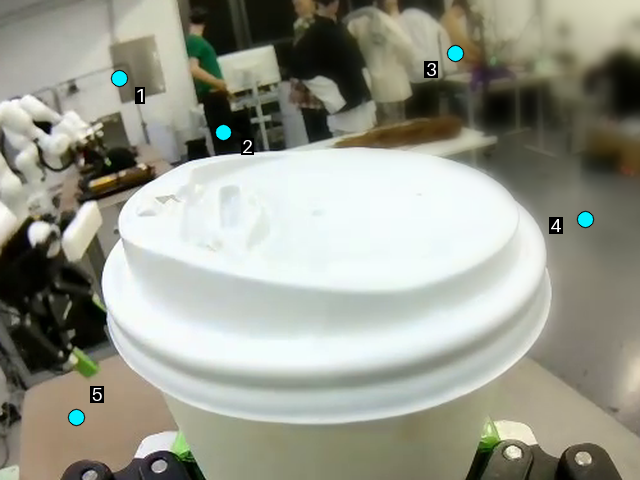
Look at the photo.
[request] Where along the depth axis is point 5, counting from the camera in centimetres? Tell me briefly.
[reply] About 74 cm from the camera.
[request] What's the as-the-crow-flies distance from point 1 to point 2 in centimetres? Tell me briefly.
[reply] That's roughly 213 cm.
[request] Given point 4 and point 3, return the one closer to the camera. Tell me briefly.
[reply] Point 4 is nearer the lens.
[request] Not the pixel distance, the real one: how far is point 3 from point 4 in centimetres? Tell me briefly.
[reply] Straight line: 231 cm.
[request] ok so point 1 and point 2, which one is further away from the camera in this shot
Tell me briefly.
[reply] Point 1 lies farther out.
